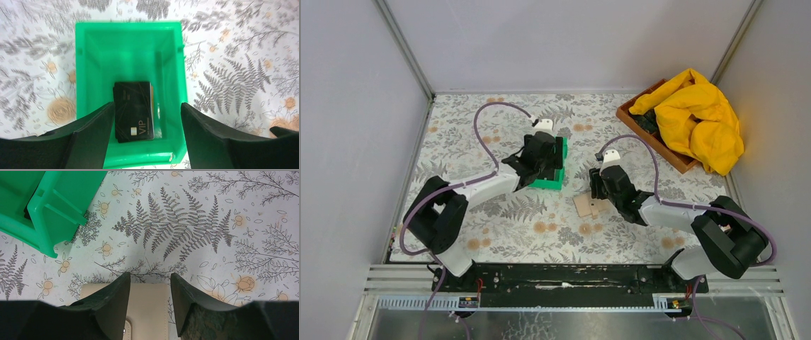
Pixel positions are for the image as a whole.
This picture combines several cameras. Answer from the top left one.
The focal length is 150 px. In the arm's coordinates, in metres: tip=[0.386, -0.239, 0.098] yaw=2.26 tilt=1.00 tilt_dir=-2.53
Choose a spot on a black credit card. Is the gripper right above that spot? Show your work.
Black credit card: pixel (133, 110)
Spot straight below the gripper: (141, 104)
Error right in the picture: about -0.013 m
Error up in the picture: about -0.009 m
Picture right, in the arm's axes = (cos(yaw), sin(yaw)) = (cos(2.26), sin(2.26)) = (-0.636, 0.772)
Picture up, in the arm's axes = (-sin(yaw), cos(yaw)) = (-0.772, -0.636)
Move = error right * picture right + error up * picture up = -0.013 * (-0.636, 0.772) + (-0.009) * (-0.772, -0.636) = (0.015, -0.004) m
Target = tip + move = (0.386, -0.239) + (0.015, -0.004) = (0.401, -0.243) m
Length of the move = sqrt(0.015^2 + (-0.004)^2) = 0.016 m
Lined up (within 0.02 m)? 0.016 < 0.02, so yes
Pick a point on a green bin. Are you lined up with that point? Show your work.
Green bin: pixel (127, 29)
Spot straight below the gripper: (141, 104)
Error right in the picture: about -0.023 m
Error up in the picture: about 0.087 m
Picture right, in the arm's axes = (cos(yaw), sin(yaw)) = (cos(2.26), sin(2.26)) = (-0.636, 0.772)
Picture up, in the arm's axes = (-sin(yaw), cos(yaw)) = (-0.772, -0.636)
Move = error right * picture right + error up * picture up = -0.023 * (-0.636, 0.772) + 0.087 * (-0.772, -0.636) = (-0.053, -0.073) m
Target = tip + move = (0.386, -0.239) + (-0.053, -0.073) = (0.333, -0.312) m
Length of the move = sqrt((-0.053)^2 + (-0.073)^2) = 0.090 m
Lined up (within 0.02 m)? 0.090 >= 0.02, so no
